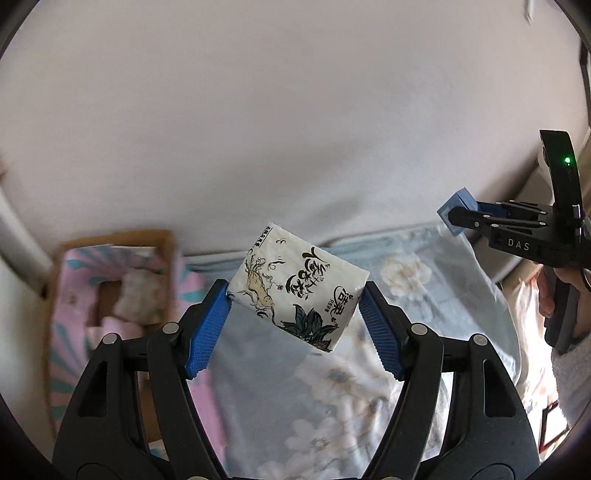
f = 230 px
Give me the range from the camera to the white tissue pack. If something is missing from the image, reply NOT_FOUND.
10.5 centimeters
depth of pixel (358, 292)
10.5 centimeters
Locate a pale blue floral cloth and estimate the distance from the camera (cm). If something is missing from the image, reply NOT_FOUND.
(425, 281), 37.7 centimeters
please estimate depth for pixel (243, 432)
21.2 centimeters
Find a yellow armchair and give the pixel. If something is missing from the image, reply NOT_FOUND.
NOT_FOUND
